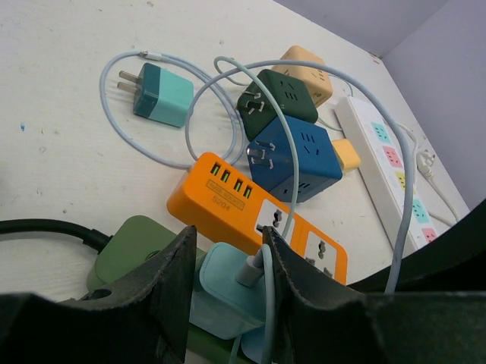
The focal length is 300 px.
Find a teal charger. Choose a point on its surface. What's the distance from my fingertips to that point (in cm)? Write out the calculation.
Where the fingertips would meet: pixel (231, 233), depth ≈ 14.8 cm
Teal charger: pixel (164, 94), depth ≈ 23.6 cm
Forward = object depth - fingertip depth = 23.6 - 14.8 = 8.8 cm
Right of the fingertips ≈ -5.8 cm
Down from the fingertips ≈ -9.6 cm
Total distance = sqrt(forward^2 + right^2 + down^2) = sqrt(8.8^2 + (-5.8)^2 + (-9.6)^2) = 14.3 cm
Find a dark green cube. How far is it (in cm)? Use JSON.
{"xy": [289, 91], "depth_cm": 28.9}
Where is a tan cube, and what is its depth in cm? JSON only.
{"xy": [316, 80], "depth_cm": 33.9}
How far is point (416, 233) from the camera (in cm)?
35.9
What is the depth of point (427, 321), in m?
0.032
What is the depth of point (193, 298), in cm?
13.2
